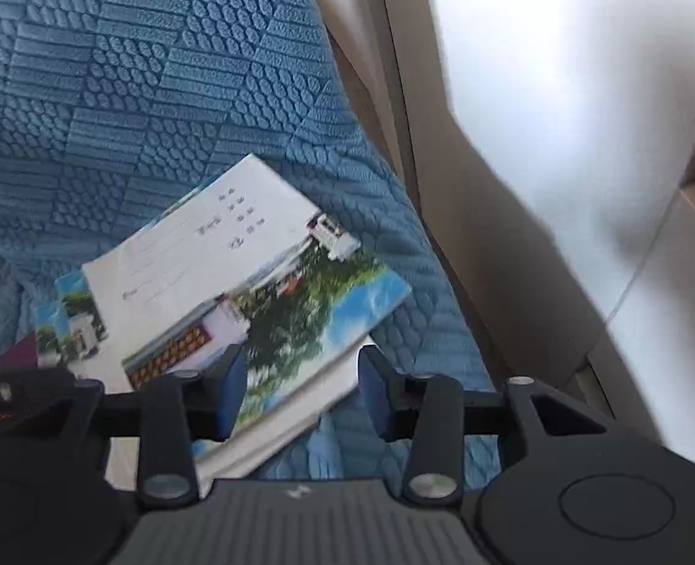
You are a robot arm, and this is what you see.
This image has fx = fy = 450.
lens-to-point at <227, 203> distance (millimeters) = 294
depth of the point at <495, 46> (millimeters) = 225
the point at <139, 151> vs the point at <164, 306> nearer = point at <164, 306>
